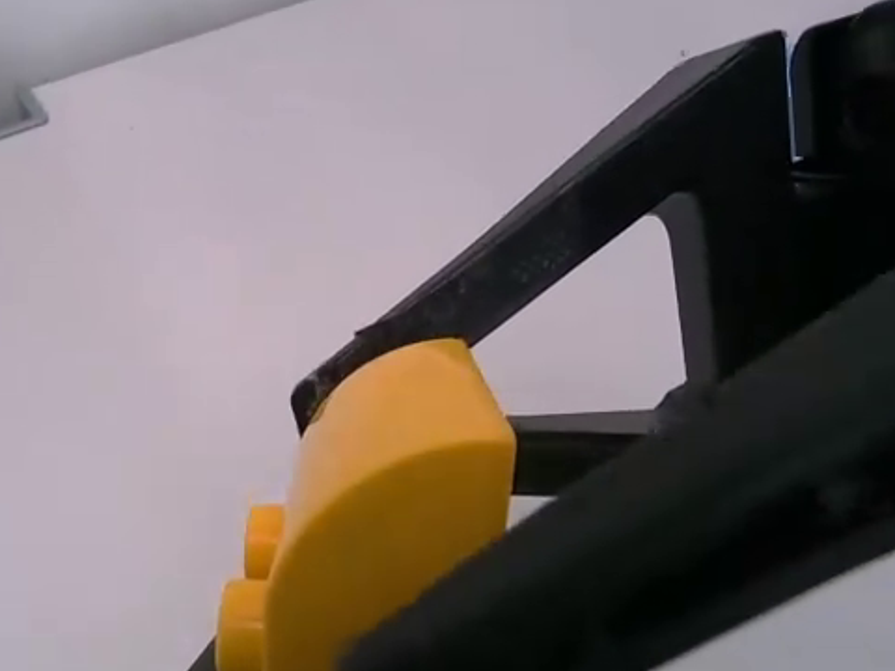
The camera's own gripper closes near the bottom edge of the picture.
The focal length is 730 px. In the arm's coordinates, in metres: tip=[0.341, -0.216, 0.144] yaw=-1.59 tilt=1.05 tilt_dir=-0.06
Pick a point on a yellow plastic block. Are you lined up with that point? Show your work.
Yellow plastic block: pixel (383, 509)
Where the gripper would land if it went straight down: (346, 666)
Gap right in the picture ≈ 0.000 m
Gap up in the picture ≈ 0.002 m
Picture right, in the arm's axes = (cos(yaw), sin(yaw)) = (cos(-1.59), sin(-1.59)) = (-0.019, -1.000)
Picture up, in the arm's axes = (-sin(yaw), cos(yaw)) = (1.000, -0.019)
Move = gap right · picture right + gap up · picture up = 0.000 · (-0.019, -1.000) + 0.002 · (1.000, -0.019) = (0.002, 0.000) m
New position = tip + move = (0.341, -0.216) + (0.002, 0.000) = (0.343, -0.216) m
Length of the move = √(0.002² + 0.000²) = 0.002 m
Lined up (within 0.02 m)? 0.002 < 0.02, so yes
